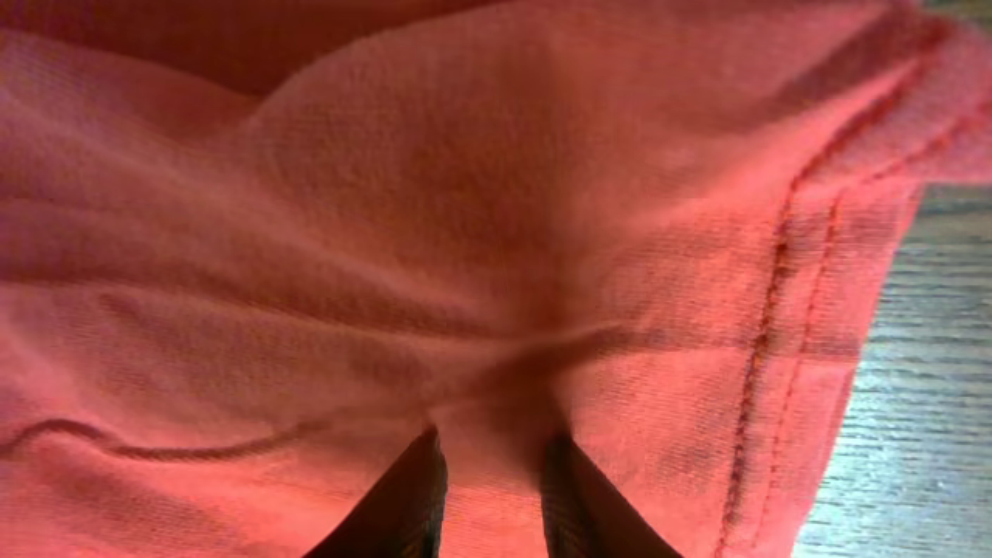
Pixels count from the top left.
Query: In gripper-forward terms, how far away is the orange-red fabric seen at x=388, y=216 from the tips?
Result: approx. 1.1 centimeters
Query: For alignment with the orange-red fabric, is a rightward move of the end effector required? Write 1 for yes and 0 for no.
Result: 0
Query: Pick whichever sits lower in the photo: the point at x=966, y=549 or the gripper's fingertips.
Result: the point at x=966, y=549
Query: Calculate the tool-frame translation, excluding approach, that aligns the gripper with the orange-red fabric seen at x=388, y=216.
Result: left by 1.8 centimeters and up by 4.5 centimeters
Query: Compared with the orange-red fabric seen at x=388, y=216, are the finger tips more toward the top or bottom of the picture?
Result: bottom
